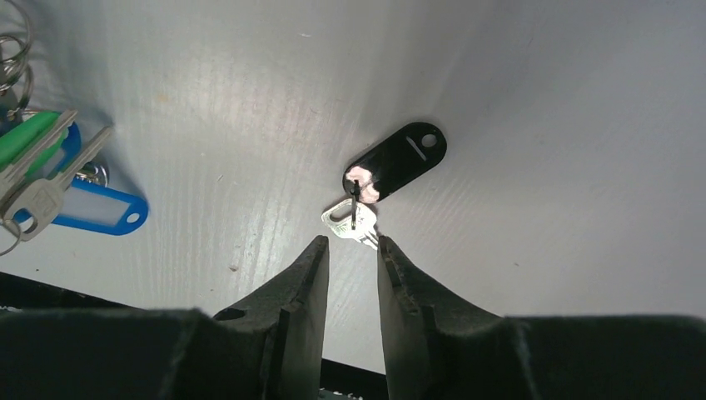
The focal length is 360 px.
To get the thin silver key near 37,197 sliding away from the black-tagged key near 410,152, which side of it do I hit, left or right, camera view?
right
Does moving the black-tagged key near 410,152 a short way to the right in the image take it farther from the thin silver key near 37,197?
yes
